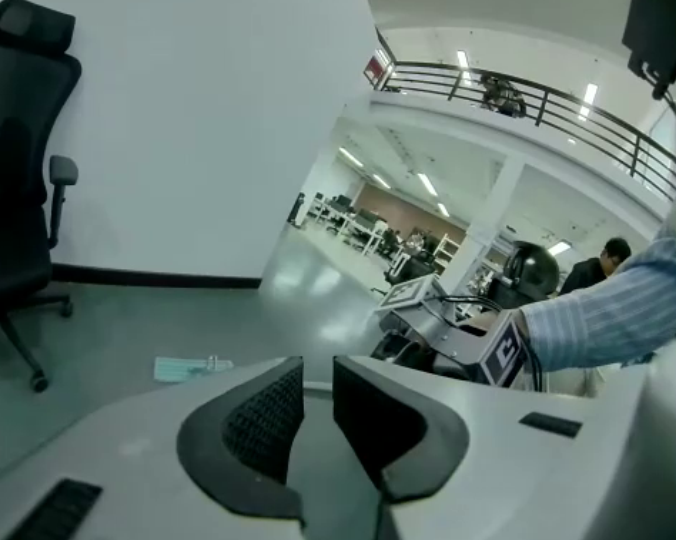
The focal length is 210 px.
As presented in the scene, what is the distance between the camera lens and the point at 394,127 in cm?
322.6

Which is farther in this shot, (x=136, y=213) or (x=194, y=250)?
(x=194, y=250)

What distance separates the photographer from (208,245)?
118.1cm

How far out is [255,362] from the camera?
108.5 centimetres

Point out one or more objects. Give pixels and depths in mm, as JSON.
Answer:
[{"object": "plain white wall", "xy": [208, 89], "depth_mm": 684}]

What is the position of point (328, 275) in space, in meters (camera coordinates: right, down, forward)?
(-0.130, 0.083, 3.071)

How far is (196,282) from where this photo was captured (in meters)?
1.247

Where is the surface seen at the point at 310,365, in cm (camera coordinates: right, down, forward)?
(-16.9, 61.4, 131.8)

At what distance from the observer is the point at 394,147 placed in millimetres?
4084

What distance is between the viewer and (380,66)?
2.861m

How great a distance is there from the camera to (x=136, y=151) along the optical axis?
626 mm

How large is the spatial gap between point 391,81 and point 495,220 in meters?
3.062

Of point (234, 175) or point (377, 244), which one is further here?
point (377, 244)

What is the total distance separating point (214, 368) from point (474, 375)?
108.9 cm

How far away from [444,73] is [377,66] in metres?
1.150

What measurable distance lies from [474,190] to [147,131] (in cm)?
496.3

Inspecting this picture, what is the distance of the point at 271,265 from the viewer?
226.9cm

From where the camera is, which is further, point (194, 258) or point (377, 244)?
point (377, 244)
